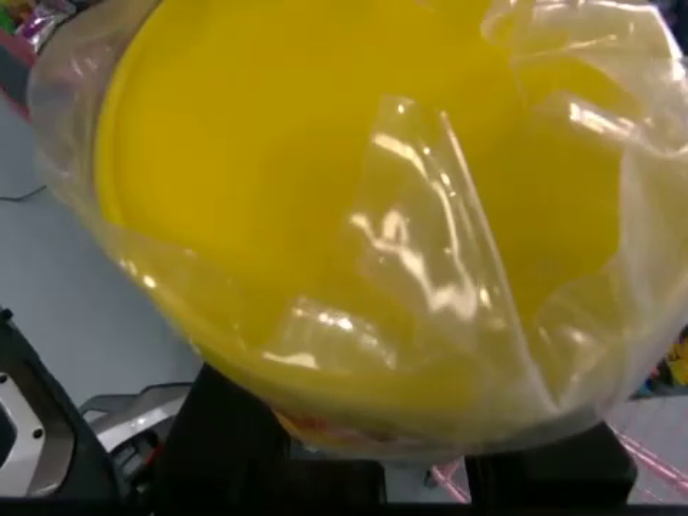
what depth is the surface at <75, 260> at
Measure in feet. Leave out the unit. -> 4.4
Please tell me the depth of the surface at <3, 278> as seen from the camera. Measure in feet. Leave out the unit. -> 4.4
Work out whether the surface at <96, 338> or the surface at <5, 66> is the more distant one. -> surface at <5, 66>
What's the camera's distance to the surface at <36, 247>, in feet? Leave out the unit. -> 4.6
what is distance of the surface at <102, 318> to the camera
Measure in feet. Leave out the unit. -> 4.2
What is the direct line distance between the surface at <75, 260> and the surface at <102, 318>, in feet? Leave out the unit. -> 0.7
I'd like the distance from the camera to the surface at <98, 287>. Measure in feet. Leave out the unit. -> 4.3
Please give distance of the surface at <96, 338> from the surface at <36, 247>. Measure in feet. Leave out the unit. -> 1.3
